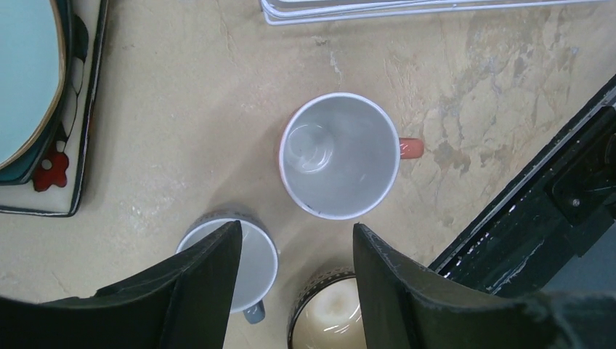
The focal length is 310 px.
Q1. does the square flower-patterned plate at (48,196) fall within 0.15m of gripper tips
Write 1 for yes and 0 for no.
A1. 0

